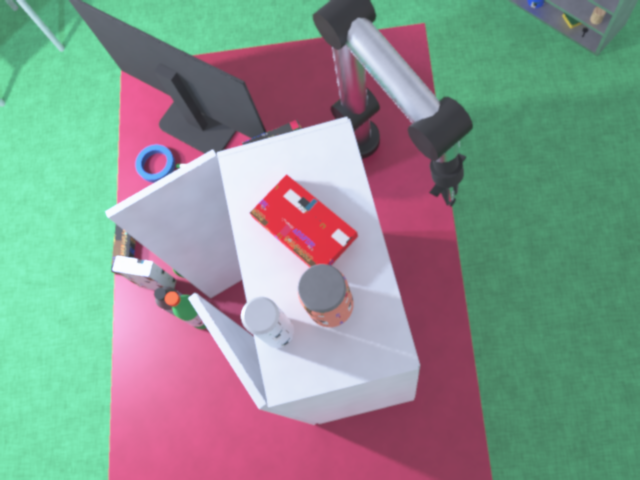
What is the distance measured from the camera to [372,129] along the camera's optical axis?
1.753m

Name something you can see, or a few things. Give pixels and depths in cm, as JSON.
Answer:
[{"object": "box", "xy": [143, 273], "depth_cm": 155.9}]

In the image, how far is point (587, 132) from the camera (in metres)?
2.627

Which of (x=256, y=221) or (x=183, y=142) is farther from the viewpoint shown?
(x=183, y=142)

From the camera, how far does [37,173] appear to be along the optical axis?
2.895 m

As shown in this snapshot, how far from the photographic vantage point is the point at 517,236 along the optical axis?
2.530 m

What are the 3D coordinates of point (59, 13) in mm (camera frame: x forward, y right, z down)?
(3161, -1274, -1108)

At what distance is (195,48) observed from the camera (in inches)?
117.97

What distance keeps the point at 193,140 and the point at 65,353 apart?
126.5 centimetres

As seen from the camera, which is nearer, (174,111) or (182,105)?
(182,105)

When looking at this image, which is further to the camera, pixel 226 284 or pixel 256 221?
pixel 226 284

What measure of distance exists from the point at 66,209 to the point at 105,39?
131.6 cm

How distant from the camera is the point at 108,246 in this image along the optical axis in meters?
2.739

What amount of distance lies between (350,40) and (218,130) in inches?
27.41

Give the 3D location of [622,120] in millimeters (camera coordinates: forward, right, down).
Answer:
(2624, 1228, -485)

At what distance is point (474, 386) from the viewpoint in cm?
154.7

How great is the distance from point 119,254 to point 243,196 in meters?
0.766

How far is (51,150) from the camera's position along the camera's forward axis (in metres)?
2.923
